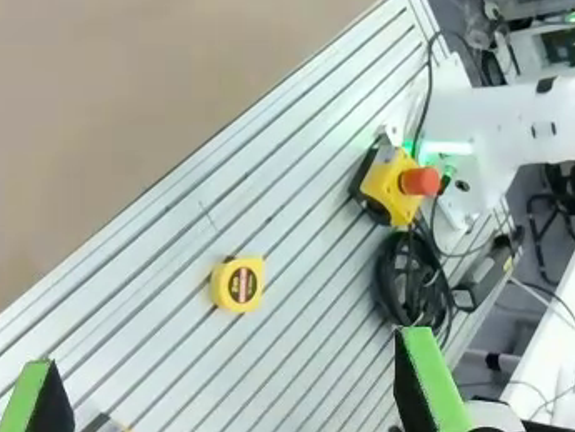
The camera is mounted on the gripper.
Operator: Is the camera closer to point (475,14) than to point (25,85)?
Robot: No.
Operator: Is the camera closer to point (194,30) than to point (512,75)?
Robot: Yes.
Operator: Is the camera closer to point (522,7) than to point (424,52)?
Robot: No.
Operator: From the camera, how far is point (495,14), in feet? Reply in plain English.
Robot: 8.5 feet.
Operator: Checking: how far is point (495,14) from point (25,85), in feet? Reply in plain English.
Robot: My estimate is 8.7 feet.
